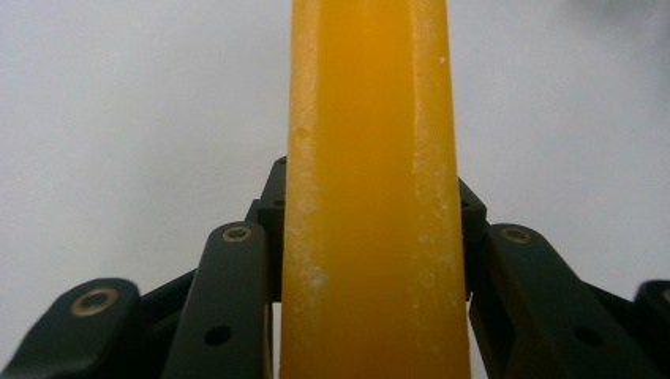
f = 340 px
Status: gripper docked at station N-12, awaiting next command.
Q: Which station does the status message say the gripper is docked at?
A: The gripper is docked at station N-12.
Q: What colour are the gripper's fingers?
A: Black
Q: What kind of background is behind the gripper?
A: A plain, pale grey-white surface
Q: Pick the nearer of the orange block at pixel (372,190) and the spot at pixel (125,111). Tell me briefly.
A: Closer: the orange block
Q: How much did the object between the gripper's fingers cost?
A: I can't tell its price from the photo.
